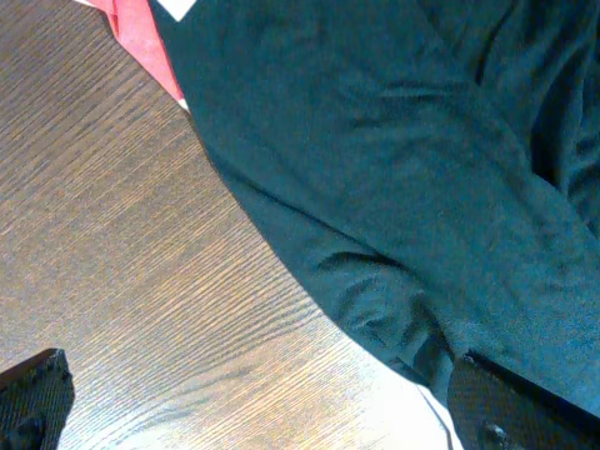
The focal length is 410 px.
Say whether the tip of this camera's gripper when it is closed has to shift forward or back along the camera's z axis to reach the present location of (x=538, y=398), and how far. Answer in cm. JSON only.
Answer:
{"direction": "back", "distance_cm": 2.1}

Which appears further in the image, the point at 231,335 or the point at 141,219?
the point at 231,335

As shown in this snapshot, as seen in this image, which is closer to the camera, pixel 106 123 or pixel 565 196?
pixel 106 123

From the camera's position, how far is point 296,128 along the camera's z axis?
23.9 centimetres

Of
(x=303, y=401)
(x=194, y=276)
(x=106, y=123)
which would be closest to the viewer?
(x=106, y=123)

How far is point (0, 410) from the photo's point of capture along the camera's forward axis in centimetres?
6.5

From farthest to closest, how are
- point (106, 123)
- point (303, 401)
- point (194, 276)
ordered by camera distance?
point (303, 401), point (194, 276), point (106, 123)

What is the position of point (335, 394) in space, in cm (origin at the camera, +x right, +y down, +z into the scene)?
(2.4, 11.7, 28.3)

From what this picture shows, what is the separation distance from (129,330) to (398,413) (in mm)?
194

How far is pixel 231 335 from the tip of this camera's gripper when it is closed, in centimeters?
17.9

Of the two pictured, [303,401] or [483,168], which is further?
[303,401]

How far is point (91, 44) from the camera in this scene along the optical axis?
0.222 metres

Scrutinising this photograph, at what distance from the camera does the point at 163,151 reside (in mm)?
238

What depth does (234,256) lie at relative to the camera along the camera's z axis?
0.256 m

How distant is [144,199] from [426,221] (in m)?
0.176

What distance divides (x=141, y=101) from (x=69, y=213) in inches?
3.23

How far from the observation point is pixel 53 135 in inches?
8.97

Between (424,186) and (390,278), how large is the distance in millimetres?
61

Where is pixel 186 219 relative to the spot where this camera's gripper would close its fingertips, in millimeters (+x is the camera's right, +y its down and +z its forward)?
(-61, -38, 153)

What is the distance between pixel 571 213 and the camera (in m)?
0.269

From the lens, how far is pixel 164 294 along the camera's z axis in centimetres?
25.5

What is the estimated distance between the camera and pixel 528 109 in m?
0.258

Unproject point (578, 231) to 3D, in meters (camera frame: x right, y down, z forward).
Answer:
(0.175, 0.004, 0.273)

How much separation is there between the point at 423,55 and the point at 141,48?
6.36 inches

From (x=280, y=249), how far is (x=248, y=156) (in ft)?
0.200

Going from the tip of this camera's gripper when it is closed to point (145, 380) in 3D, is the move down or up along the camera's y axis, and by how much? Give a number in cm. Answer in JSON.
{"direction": "down", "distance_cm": 7.1}

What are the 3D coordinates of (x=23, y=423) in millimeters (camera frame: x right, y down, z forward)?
(-53, 38, 72)
